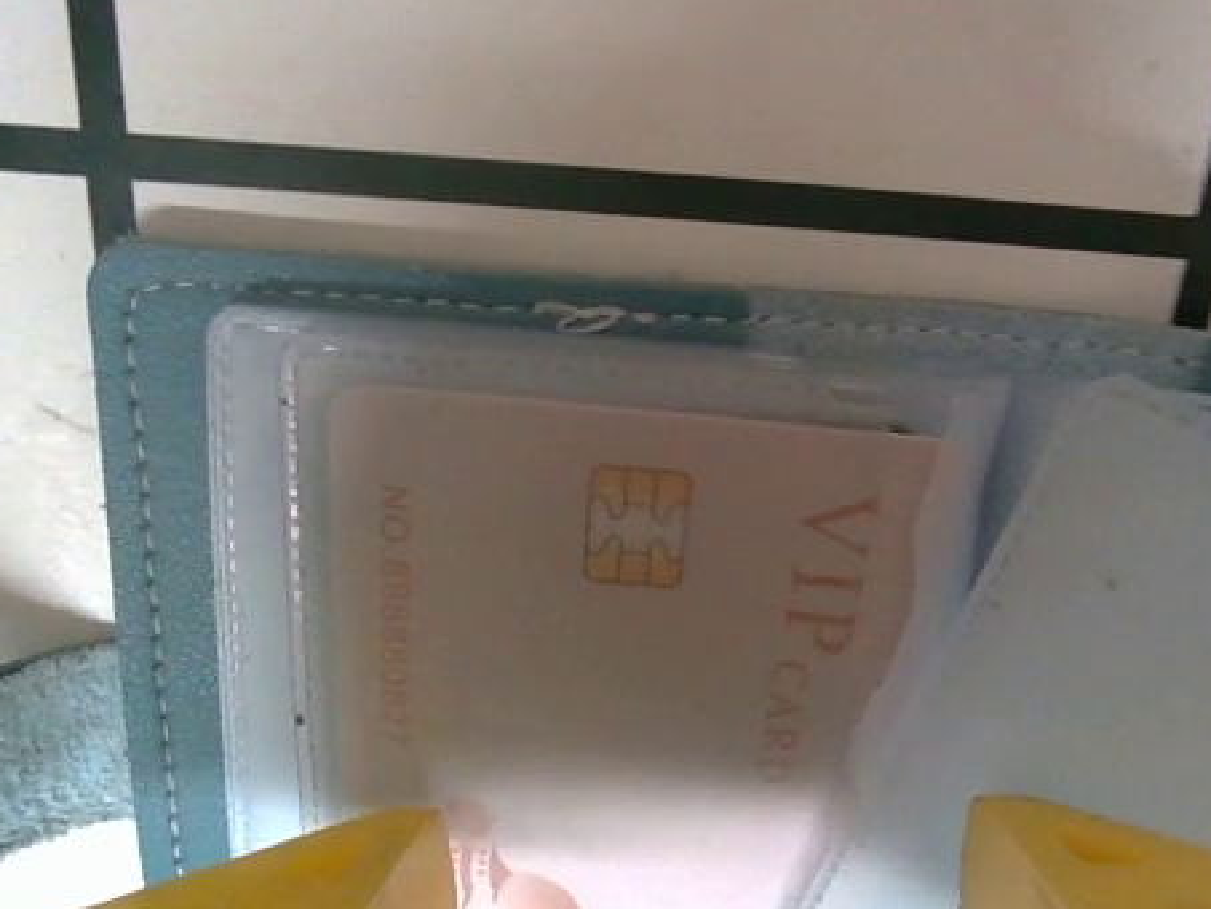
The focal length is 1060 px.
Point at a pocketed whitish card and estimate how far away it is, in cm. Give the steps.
Position in the image: (616, 624)
Opposite edges: (312, 733), (841, 782)
Apparent size = sqrt((841 - 312)^2 + (782 - 733)^2) = 531 px
Real size ≈ 5.0 cm
Distance from the camera = focal length * real size / apparent size = 1060 * 5.0 / 531 = 10.0 cm
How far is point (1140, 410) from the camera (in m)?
0.09
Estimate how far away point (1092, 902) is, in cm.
7.0
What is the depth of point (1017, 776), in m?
0.09
